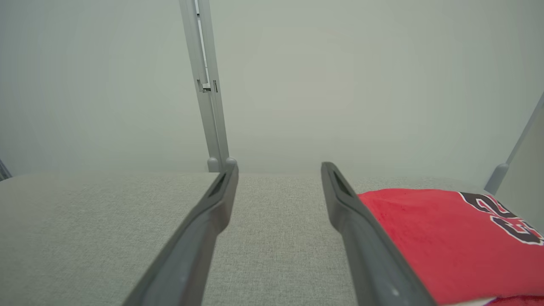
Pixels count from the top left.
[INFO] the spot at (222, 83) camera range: 0.624 metres
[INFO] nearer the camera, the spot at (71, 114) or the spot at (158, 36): the spot at (158, 36)
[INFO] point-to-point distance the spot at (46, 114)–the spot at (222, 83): 0.688 metres
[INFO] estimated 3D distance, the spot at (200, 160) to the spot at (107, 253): 0.512 metres
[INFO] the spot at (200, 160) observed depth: 0.757 metres
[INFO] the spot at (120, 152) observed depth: 0.771 metres
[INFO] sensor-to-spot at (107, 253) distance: 0.256 metres
